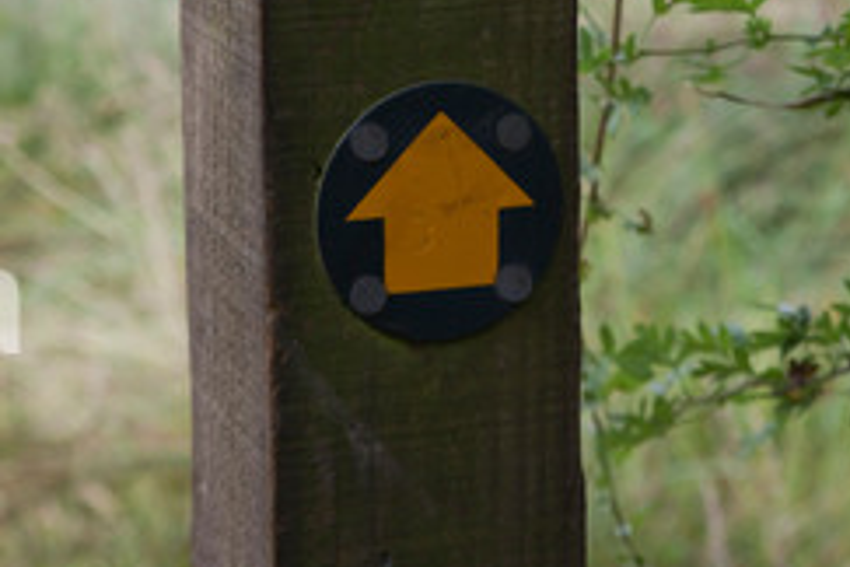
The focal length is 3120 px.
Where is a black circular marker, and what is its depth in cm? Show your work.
Pixel: (438, 211)
Edges: (390, 334), (491, 92)
Apparent span = √((491 - 390)² + (334 - 92)²) = 262 px
Physical span ≈ 7.8 cm
Depth = focal length · physical span / apparent span = 3120 · 7.8 / 262 = 92.9 cm
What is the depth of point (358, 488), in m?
0.926
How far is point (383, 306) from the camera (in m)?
0.922
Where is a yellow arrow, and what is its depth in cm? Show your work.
Pixel: (442, 211)
Edges: (425, 288), (456, 127)
Apparent span = √((456 - 425)² + (288 - 127)²) = 164 px
Physical span ≈ 4.9 cm
Depth = focal length · physical span / apparent span = 3120 · 4.9 / 164 = 93.2 cm
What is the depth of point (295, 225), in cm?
91.3
